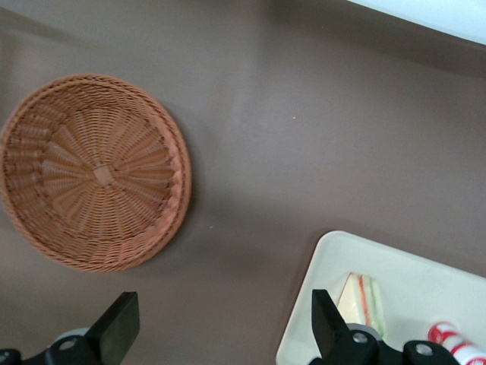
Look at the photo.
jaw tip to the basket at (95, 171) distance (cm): 40
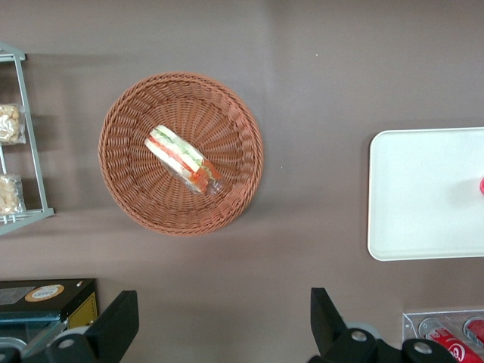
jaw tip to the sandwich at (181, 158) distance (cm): 34
